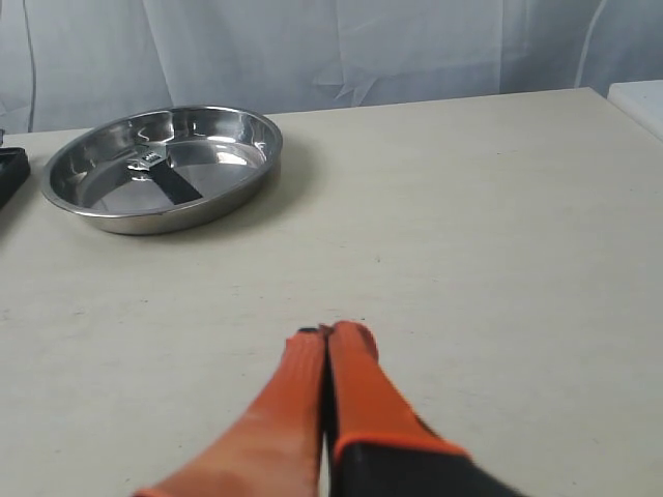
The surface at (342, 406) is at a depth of 84 millimeters.
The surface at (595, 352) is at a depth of 323 millimeters.
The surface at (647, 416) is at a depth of 286 millimeters.
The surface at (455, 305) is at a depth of 364 millimeters.
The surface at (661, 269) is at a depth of 379 millimeters.
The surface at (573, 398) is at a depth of 298 millimeters.
